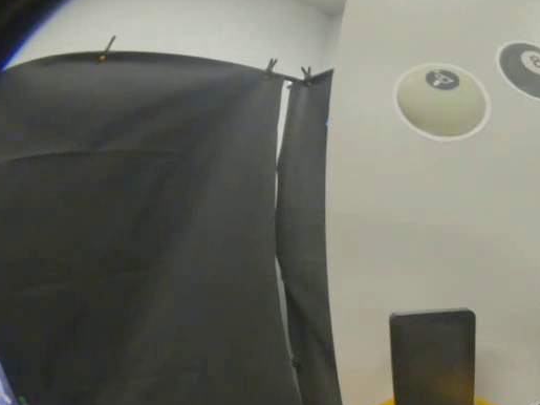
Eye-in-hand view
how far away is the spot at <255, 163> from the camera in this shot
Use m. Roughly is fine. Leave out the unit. 1.3
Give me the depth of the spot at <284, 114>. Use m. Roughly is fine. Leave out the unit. 1.4
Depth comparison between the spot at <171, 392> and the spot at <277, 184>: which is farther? spot at <277, 184>
